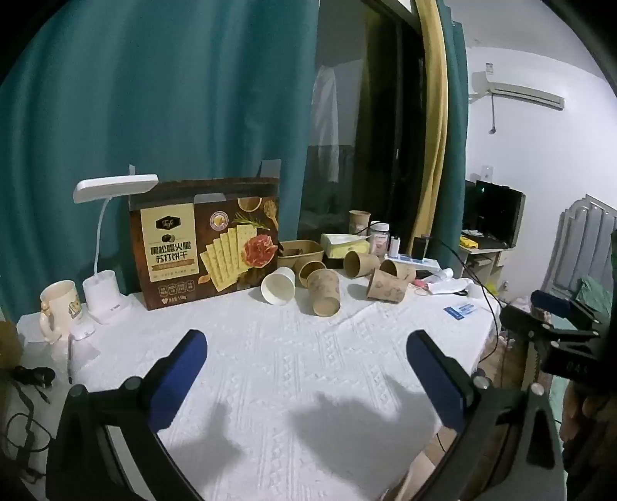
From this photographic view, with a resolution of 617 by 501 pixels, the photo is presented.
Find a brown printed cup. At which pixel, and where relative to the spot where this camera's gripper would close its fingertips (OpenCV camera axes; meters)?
[325,293], offset (0.038, 0.025, 0.333)

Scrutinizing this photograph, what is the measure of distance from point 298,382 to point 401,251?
3.519 ft

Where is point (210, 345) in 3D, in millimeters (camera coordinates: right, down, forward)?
(-164, 143, 368)

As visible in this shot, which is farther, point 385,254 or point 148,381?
point 385,254

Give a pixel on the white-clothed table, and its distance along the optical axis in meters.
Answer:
(289, 366), 0.345 meters

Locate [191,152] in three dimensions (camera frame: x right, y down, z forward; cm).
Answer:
(-27.6, -26.5, 48.0)

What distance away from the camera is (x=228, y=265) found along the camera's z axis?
51.5cm

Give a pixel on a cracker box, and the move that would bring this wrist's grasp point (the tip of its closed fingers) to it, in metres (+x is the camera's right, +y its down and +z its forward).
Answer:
(210, 241), offset (-0.200, -0.080, 0.341)

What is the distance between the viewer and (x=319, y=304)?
0.464m

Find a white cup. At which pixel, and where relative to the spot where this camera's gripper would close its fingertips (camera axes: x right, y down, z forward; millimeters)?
(278, 285), offset (-57, 15, 377)

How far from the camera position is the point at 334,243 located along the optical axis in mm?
658

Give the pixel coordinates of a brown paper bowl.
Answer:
(299, 253)

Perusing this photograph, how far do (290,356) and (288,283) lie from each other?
173 millimetres

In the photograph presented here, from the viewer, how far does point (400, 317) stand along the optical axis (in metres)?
0.482

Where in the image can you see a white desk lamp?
(101, 293)

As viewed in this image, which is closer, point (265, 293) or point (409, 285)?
point (265, 293)

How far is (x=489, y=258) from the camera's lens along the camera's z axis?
132.1cm

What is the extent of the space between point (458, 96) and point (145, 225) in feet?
4.847

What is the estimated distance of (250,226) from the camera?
0.517 meters

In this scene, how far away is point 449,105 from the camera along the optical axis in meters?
0.874

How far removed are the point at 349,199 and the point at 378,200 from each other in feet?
0.649

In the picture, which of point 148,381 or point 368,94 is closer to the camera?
point 148,381

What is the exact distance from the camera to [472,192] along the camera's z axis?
4.774ft
